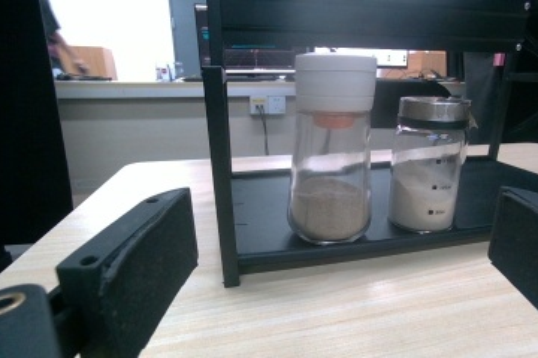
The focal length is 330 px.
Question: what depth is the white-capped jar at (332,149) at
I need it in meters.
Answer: 0.256 meters

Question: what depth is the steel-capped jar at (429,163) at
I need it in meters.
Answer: 0.296 meters

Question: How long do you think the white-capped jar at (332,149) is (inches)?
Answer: 6.0 inches

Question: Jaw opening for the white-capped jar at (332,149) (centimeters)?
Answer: 6.2 centimeters

